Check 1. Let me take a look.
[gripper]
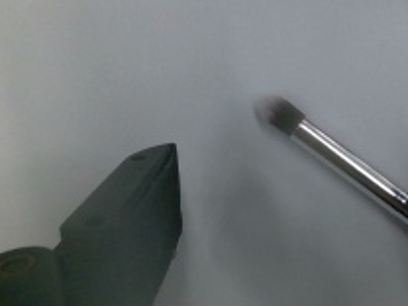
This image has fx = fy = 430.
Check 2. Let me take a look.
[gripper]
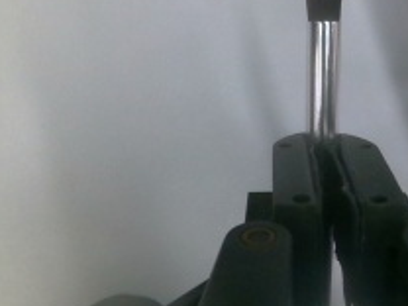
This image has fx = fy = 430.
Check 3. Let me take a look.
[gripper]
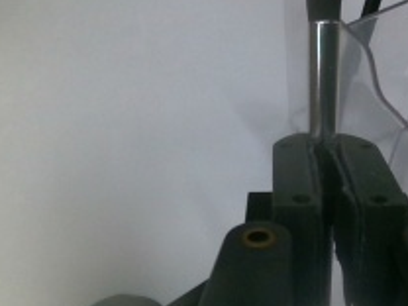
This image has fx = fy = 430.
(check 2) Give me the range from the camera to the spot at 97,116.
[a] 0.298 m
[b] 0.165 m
b
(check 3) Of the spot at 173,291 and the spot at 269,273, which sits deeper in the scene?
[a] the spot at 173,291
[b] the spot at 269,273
a
